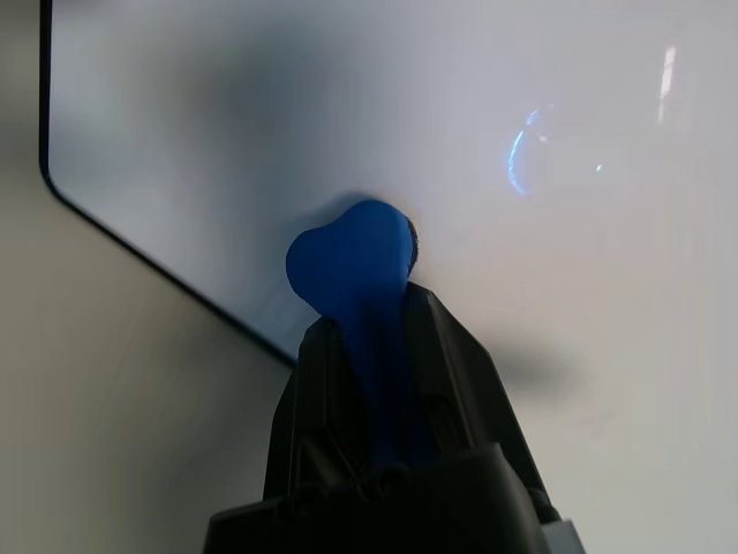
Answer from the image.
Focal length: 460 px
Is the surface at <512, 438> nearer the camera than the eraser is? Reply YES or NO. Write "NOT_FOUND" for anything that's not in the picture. YES
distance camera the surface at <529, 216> 5.1 inches
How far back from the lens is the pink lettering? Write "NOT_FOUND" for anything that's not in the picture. NOT_FOUND
